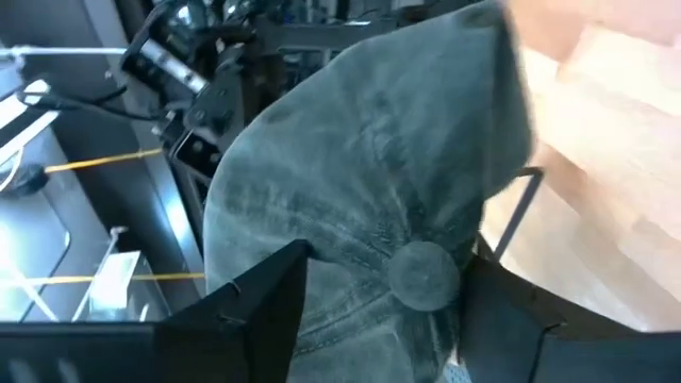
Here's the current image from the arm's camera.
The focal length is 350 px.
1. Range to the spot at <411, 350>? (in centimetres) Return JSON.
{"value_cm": 9.7}
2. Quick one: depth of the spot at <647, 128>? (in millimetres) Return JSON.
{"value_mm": 329}
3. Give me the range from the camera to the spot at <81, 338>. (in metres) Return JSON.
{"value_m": 0.035}
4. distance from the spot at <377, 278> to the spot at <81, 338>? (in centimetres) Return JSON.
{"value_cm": 7.3}
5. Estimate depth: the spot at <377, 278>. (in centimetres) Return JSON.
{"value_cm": 9.7}
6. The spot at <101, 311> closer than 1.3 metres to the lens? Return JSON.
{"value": false}
